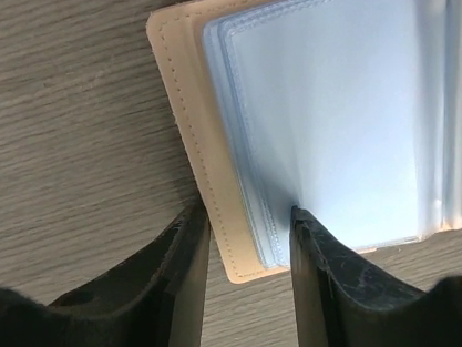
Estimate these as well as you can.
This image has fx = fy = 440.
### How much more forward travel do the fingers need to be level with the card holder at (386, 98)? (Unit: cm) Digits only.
2.0

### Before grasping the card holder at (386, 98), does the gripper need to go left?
No

